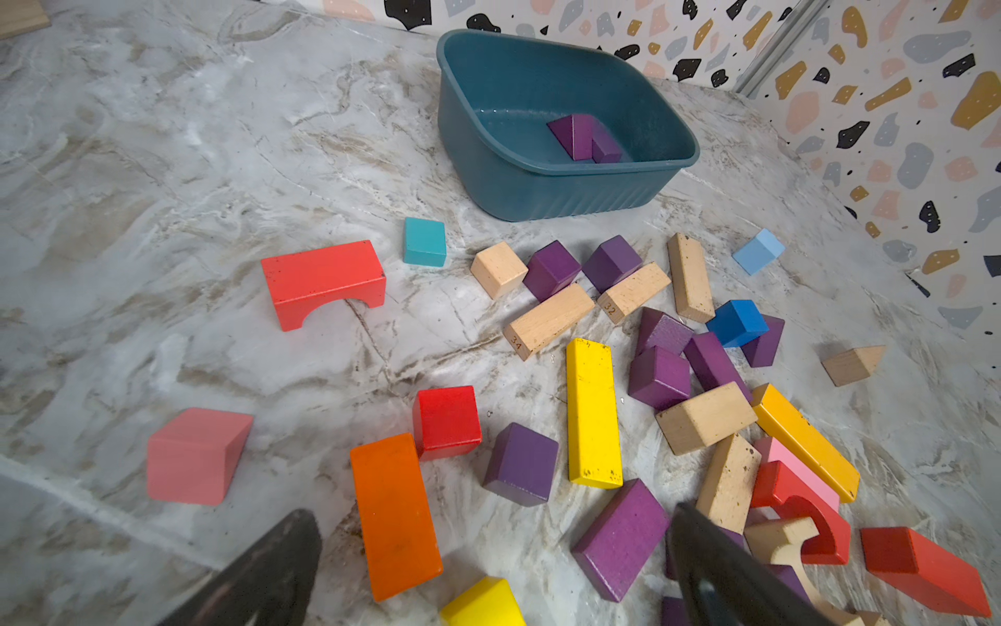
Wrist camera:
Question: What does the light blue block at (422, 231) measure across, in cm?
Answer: 2.8 cm

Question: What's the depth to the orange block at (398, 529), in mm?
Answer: 151 mm

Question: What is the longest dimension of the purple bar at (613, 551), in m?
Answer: 0.058 m

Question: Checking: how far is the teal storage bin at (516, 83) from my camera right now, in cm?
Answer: 35.4 cm

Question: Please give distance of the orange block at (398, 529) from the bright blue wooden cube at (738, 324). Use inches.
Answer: 11.5 in

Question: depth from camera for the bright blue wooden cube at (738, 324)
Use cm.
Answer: 29.2 cm

